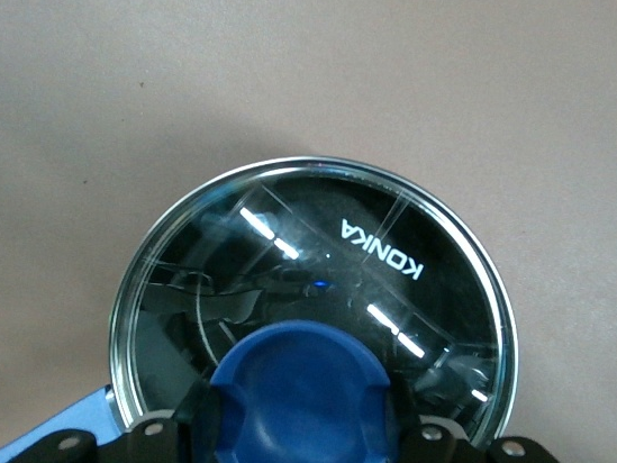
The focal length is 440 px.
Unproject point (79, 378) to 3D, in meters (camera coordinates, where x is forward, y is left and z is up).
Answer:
(0.280, 0.145, -0.093)

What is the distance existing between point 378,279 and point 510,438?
8.6 cm

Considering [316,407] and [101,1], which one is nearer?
[316,407]

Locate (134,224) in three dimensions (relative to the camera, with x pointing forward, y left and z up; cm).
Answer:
(26.9, 10.5, 0.4)

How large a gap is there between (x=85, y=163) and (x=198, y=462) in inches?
8.08

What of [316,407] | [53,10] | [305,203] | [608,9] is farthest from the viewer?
[53,10]

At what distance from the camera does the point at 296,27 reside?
253 mm

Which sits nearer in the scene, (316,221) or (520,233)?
(316,221)

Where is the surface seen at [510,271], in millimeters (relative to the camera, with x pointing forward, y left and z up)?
(255, -122, -24)

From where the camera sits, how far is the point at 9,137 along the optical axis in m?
0.270

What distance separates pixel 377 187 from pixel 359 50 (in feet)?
0.383

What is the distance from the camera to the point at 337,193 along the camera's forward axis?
17.8cm

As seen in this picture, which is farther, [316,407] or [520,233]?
[520,233]

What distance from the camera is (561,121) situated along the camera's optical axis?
246mm

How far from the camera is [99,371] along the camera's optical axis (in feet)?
0.914

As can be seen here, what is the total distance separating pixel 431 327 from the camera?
0.179m

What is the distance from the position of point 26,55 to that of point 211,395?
0.792 feet

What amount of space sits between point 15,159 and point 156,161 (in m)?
0.087

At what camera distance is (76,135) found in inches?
10.53

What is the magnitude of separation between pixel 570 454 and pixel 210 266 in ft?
0.832

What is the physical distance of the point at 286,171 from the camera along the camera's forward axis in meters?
0.175

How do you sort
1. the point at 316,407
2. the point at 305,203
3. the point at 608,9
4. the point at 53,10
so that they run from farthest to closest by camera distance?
the point at 53,10
the point at 608,9
the point at 305,203
the point at 316,407

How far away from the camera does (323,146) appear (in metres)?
0.257
